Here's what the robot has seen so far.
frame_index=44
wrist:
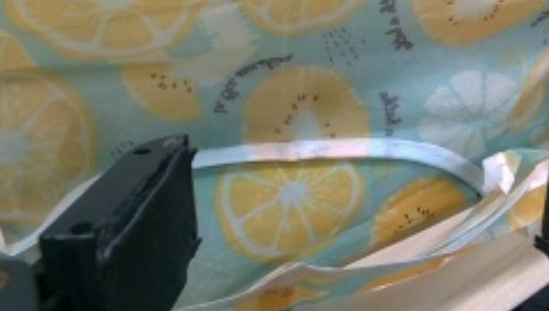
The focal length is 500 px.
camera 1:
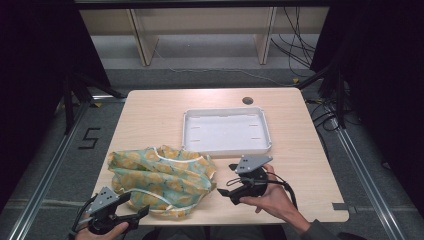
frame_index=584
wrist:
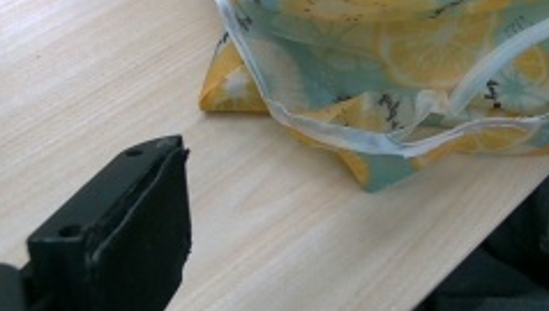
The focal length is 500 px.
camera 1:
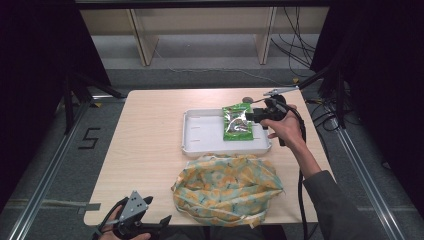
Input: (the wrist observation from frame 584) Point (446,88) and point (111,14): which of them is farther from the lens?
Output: point (111,14)
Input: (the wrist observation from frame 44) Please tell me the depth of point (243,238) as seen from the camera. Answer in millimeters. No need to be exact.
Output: about 172 mm
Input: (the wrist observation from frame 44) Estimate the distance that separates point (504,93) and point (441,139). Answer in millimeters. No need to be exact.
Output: about 30 mm
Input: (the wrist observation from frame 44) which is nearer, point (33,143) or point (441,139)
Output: point (33,143)
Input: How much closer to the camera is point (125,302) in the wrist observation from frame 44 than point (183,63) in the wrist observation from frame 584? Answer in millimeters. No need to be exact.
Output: 150 mm
